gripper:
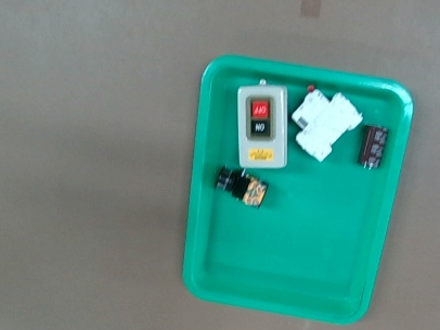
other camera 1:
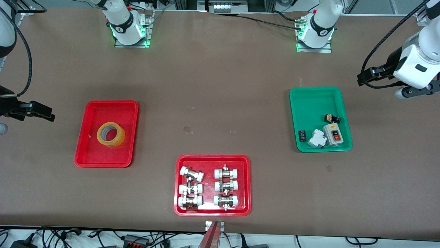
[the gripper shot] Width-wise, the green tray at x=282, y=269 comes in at 10.5 in.
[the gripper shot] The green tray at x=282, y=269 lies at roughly 24.0 in from the camera.
